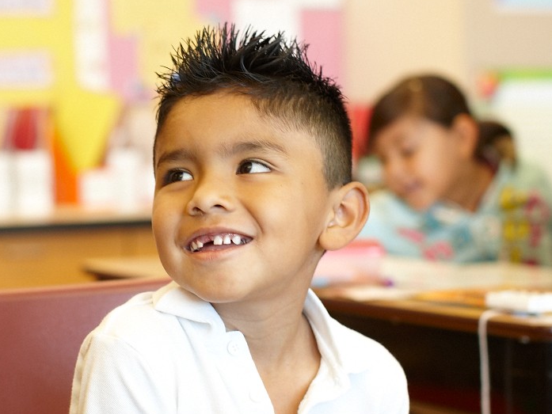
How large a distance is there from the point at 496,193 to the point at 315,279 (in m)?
0.87

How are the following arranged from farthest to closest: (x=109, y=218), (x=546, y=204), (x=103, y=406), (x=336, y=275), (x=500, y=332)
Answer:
(x=109, y=218), (x=546, y=204), (x=336, y=275), (x=500, y=332), (x=103, y=406)

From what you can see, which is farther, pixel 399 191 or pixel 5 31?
pixel 5 31

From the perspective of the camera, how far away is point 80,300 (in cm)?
137

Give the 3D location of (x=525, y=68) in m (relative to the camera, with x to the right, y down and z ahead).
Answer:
(0.82, -0.46, 4.16)

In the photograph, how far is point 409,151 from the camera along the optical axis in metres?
2.85

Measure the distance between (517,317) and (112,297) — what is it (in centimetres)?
57

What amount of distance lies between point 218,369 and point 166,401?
0.22 ft

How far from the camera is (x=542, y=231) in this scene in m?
2.85

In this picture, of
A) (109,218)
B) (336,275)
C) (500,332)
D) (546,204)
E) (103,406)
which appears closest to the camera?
(103,406)

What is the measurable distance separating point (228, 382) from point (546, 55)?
3259 millimetres

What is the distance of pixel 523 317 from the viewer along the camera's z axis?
1651mm

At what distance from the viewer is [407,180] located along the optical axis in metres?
2.85

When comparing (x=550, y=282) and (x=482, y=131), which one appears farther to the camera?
(x=482, y=131)

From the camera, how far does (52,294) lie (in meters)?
1.35

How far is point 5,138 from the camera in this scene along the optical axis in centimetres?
374

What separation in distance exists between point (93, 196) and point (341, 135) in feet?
8.28

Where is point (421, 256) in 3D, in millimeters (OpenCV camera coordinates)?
(327, 112, 2845)

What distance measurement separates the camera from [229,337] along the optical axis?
1.19 m

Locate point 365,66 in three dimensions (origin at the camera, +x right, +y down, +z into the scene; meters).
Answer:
(0.31, -0.49, 4.33)

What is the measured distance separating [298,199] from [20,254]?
7.43 feet

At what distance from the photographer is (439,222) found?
2.84 metres
